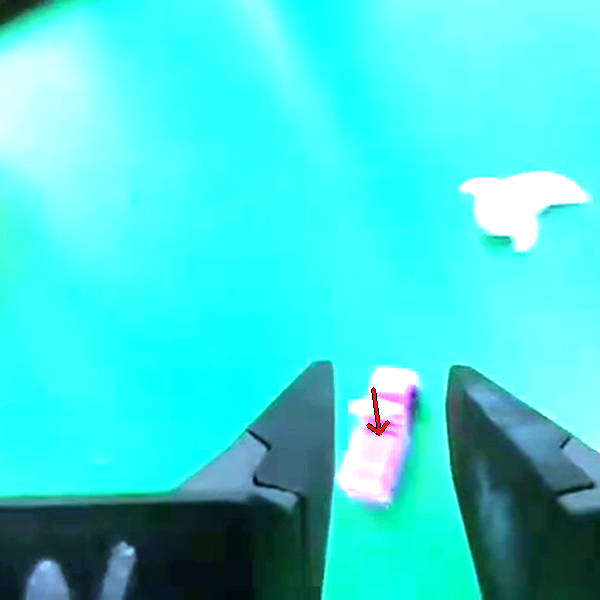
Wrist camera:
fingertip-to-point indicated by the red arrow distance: 3.3 cm
